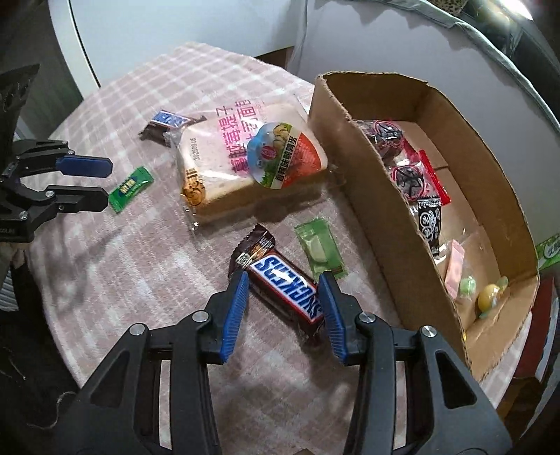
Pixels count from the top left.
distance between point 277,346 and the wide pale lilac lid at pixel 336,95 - not in the image
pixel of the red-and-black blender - not in this picture
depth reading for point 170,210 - 15.7 cm
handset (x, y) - no handset in this image
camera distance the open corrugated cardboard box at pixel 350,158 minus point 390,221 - 2.3 cm
